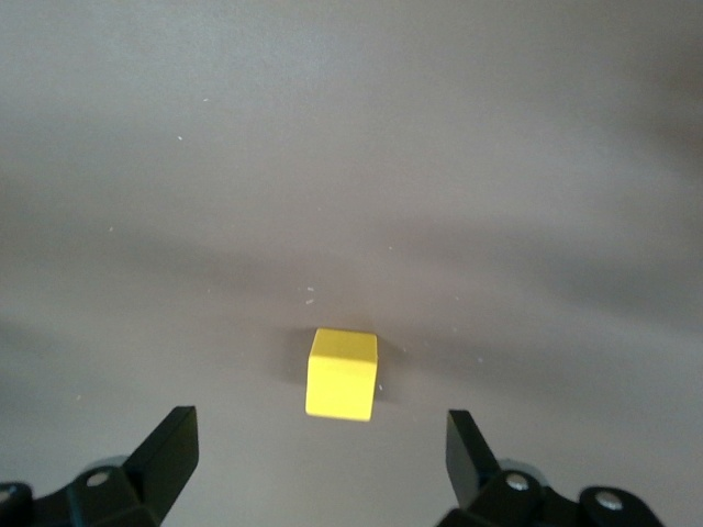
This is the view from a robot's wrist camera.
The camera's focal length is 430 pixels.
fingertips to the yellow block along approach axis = 5.5 in
